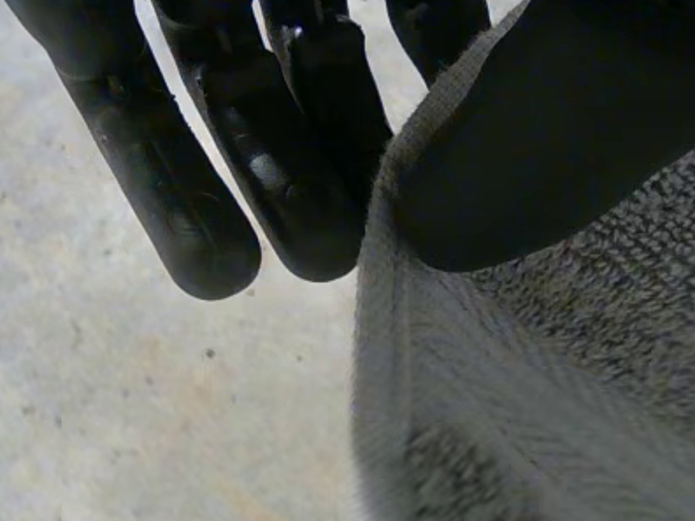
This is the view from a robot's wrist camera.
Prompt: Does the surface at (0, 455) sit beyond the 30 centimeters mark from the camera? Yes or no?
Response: Yes

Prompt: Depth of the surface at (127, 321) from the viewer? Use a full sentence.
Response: The surface at (127, 321) sits 67.9 centimeters from the camera.

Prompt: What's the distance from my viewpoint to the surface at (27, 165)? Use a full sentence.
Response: The camera's distance to the surface at (27, 165) comes out to 80.2 centimeters.

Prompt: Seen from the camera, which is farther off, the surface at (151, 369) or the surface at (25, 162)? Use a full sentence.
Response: When the surface at (151, 369) and the surface at (25, 162) are compared by camera distance, the farther is the surface at (25, 162).

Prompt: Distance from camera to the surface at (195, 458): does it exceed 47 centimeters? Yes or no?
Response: Yes

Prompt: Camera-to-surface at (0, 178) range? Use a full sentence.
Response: The range from the camera to the surface at (0, 178) is 80.5 centimeters.

